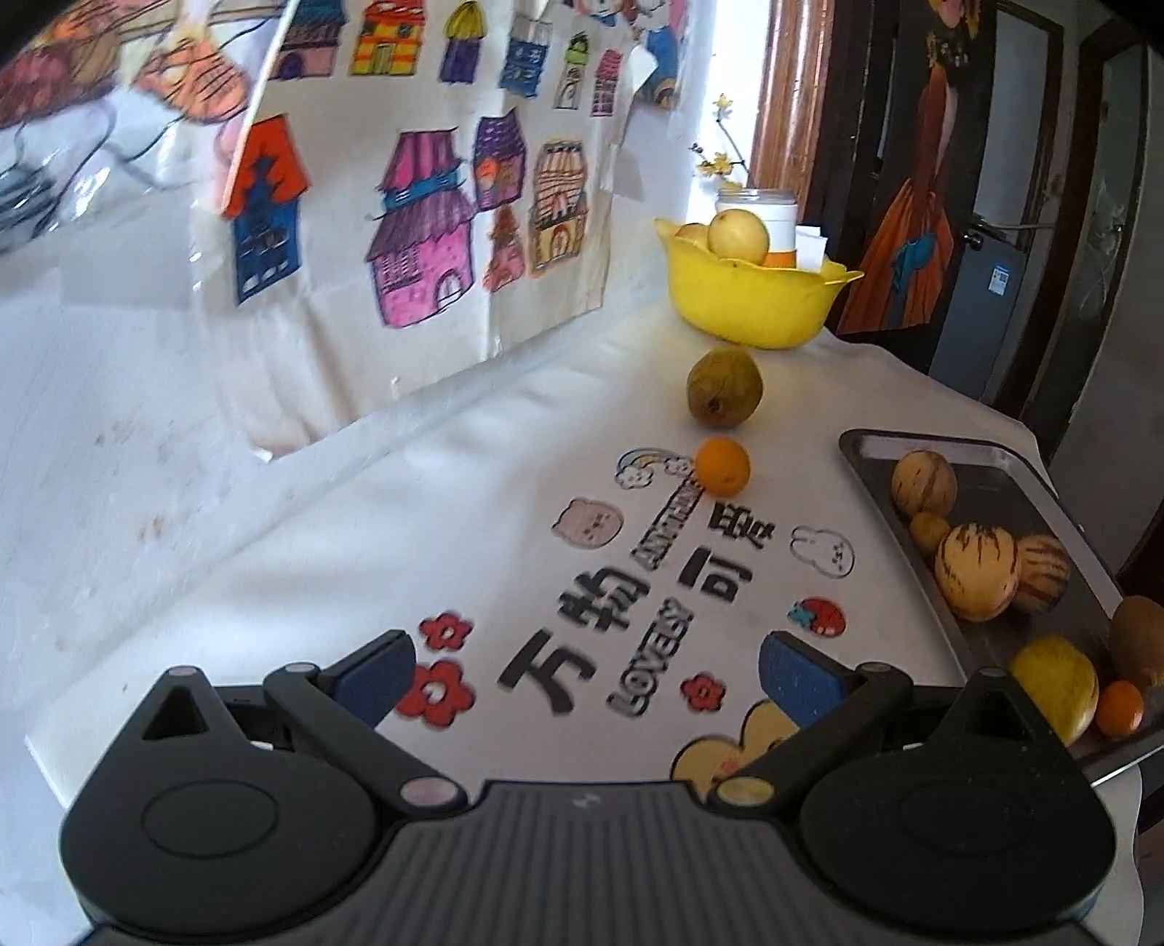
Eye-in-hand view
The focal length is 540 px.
In which direction, rightward or leftward from the camera, would a sideways sweep of the brown fruit @ (975, 566) bring it into contact with the small orange @ (721, 461)? -> leftward
If a grasp were aimed at the exact centre of this view, on which side of the metal tray @ (1000, 487) would the gripper close, left or right? -> left
Suppose the picture is rotated 270 degrees clockwise. Is the brown fruit @ (975, 566) then in the top or bottom half? -> top
